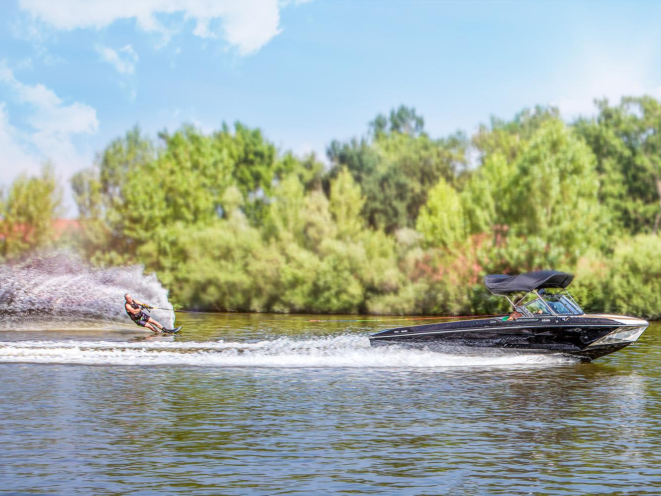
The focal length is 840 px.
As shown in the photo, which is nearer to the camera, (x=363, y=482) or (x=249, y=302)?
(x=363, y=482)

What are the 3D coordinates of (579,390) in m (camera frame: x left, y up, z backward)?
(-6.17, -3.51, -20.76)

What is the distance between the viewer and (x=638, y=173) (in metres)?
75.1

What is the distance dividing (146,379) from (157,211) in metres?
47.7

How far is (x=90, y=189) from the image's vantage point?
72604mm

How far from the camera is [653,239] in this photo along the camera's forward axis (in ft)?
160

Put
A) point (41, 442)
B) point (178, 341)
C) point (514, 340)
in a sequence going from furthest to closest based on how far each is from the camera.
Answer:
point (178, 341) > point (514, 340) > point (41, 442)

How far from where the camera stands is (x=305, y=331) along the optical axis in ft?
119

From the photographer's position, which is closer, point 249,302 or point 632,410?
point 632,410

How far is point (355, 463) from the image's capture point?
44.2 feet

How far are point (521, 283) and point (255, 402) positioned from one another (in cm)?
985

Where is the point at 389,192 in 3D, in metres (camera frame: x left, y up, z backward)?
(-5.41, 5.16, -77.82)

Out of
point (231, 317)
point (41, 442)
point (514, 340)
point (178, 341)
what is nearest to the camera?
point (41, 442)

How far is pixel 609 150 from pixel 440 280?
3351 centimetres

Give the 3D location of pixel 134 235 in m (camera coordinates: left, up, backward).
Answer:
(15.84, 0.98, -68.30)

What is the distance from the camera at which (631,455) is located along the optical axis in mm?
13861

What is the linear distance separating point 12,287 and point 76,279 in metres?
3.25

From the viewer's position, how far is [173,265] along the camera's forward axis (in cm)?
6445

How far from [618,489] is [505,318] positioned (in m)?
13.1

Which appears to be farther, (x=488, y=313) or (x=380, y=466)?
(x=488, y=313)

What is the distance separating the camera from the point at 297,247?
57.0m

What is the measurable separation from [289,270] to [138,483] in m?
43.0

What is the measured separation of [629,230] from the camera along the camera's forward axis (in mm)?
72909
